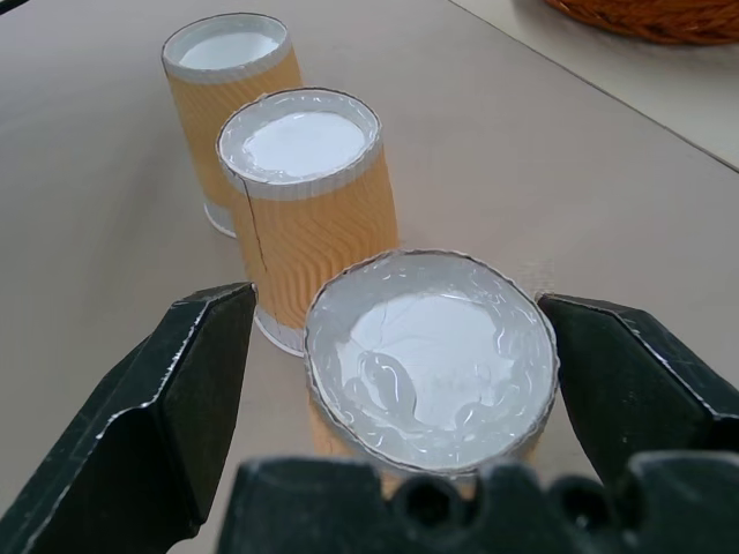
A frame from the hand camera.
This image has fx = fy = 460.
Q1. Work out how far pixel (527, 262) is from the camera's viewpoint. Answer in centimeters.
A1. 21.8 centimetres.

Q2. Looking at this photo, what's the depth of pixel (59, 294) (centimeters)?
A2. 21.9 centimetres.

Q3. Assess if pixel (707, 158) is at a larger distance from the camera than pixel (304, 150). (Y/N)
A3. Y.

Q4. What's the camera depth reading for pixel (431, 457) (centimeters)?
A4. 8.0 centimetres.

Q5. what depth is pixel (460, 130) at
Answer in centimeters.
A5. 28.9 centimetres.

